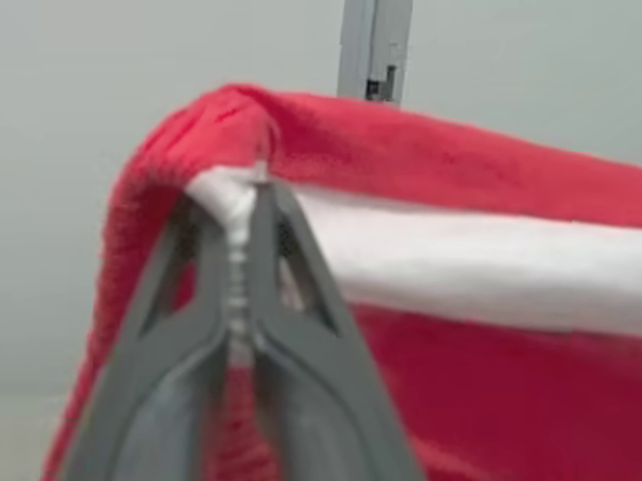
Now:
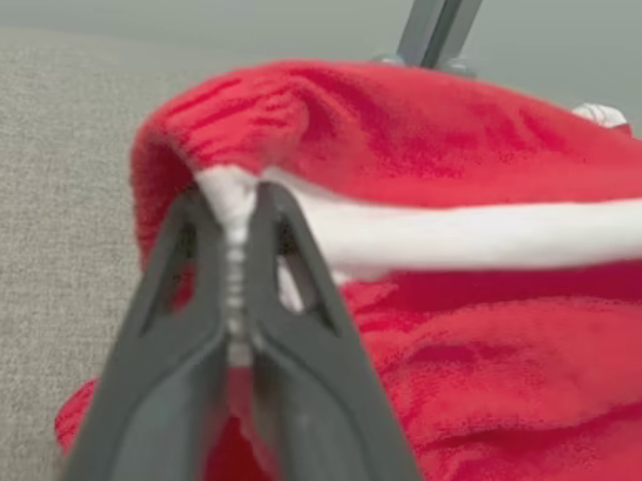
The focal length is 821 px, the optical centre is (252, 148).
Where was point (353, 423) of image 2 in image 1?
on the gripper
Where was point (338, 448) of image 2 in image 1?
on the gripper
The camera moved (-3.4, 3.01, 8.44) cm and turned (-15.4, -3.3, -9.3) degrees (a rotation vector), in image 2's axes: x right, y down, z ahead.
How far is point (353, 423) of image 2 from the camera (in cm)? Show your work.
Match in image 1: it moves with the camera, so can't triangulate
Estimated depth ≈ 7.0 cm
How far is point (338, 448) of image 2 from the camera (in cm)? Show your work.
Match in image 1: it moves with the camera, so can't triangulate
Estimated depth ≈ 6.8 cm
